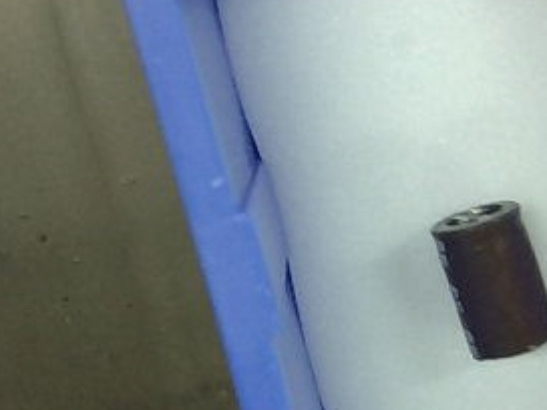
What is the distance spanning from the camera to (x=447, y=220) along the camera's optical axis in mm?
286

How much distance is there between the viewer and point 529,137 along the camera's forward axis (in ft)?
0.933

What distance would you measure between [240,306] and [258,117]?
0.099m

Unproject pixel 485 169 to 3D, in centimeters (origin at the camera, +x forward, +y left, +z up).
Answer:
(28.5, -6.5, 1.1)

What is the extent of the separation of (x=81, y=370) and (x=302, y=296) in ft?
0.274

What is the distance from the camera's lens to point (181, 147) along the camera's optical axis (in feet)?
0.646

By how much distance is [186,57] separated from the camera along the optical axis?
0.194 metres

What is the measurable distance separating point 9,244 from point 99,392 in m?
0.059

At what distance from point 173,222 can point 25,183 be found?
51mm

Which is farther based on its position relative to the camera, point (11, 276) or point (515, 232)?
point (11, 276)

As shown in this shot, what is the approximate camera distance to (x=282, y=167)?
0.290 m

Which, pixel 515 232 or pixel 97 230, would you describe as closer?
pixel 515 232

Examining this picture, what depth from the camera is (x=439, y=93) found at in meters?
0.282

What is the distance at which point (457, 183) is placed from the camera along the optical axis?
0.286 m

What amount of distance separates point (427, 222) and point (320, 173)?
1.45 inches

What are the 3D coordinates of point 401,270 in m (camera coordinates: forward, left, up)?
(0.293, -0.040, -0.021)

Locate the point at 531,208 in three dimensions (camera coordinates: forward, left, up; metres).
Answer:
(0.288, -0.080, -0.001)

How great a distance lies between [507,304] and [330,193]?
0.064 m

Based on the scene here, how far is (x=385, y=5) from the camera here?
0.923 ft

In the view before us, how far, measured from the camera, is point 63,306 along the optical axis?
0.315m
